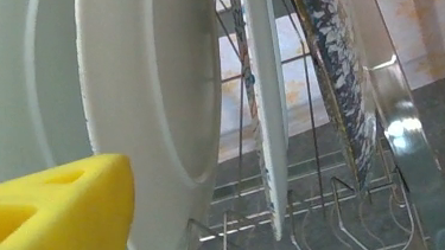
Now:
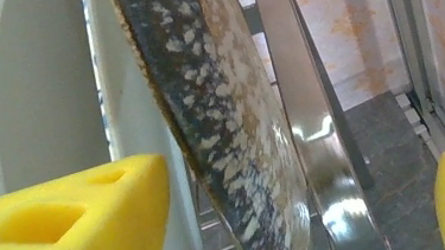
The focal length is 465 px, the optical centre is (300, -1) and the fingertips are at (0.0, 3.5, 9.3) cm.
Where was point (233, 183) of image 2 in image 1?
[331, 46]
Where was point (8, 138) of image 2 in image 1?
[161, 38]
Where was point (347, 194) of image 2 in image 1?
[406, 115]
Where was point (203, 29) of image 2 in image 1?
out of view
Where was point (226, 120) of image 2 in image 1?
[328, 4]
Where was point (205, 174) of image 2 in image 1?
[315, 34]
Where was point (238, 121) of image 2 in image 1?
[335, 8]
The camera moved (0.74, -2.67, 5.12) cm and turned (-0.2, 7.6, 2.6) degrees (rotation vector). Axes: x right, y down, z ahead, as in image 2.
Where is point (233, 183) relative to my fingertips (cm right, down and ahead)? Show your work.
Match in image 1: (331, 46)
Lens distortion: small
Corrected for the turn = (331, 46) rotated by (0.2, -7.6, -2.6) degrees = (271, 44)
Disparity in y = 44 - 183 = -139 px
Pixels from centre = 44 - (-1) = 45 px
Depth = (focal length × move down - pixels from centre × move ahead) / disparity = (465 × (-2.67) - 45 × 5.12) / (-139) = (-1241.55 - 230.4) / (-139) = -1471.95 / (-139) = 10.6 cm
Right of the camera = (x - centre x) × depth / focal length = (233 - 300) × 10.6 / 465 = -1.5 cm
Down from the camera = (y - centre y) × depth / focal length = (183 - (-1)) × 10.6 / 465 = 4.2 cm
From the fingertips = (right, down, depth) - fingertips = (-1.5, 4.2, 10.6) - (0.0, 3.5, 9.3) = (-1.5, 0.7, 1.3) cm
Between the fingers? maybe
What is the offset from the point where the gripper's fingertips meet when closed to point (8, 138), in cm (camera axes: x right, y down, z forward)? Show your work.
Match in image 1: (161, 38)
Lens distortion: small
Corrected for the turn = (161, 38) rotated by (0.2, -7.6, -2.6) degrees = (93, 46)
Disparity in y = 46 - 138 = -92 px
Pixels from centre = 46 - (-1) = 47 px
Depth = (focal length × move down - pixels from centre × move ahead) / disparity = (465 × (-2.67) - 47 × 5.12) / (-92) = (-1241.55 - 240.64) / (-92) = -1482.19 / (-92) = 16.1 cm
Right of the camera = (x - centre x) × depth / focal length = (8 - 300) × 16.1 / 465 = -10.1 cm
Down from the camera = (y - centre y) × depth / focal length = (138 - (-1)) × 16.1 / 465 = 4.8 cm
From the fingertips = (right, down, depth) - fingertips = (-10.1, 4.8, 16.1) - (0.0, 3.5, 9.3) = (-10.1, 1.3, 6.8) cm
Between the fingers? no
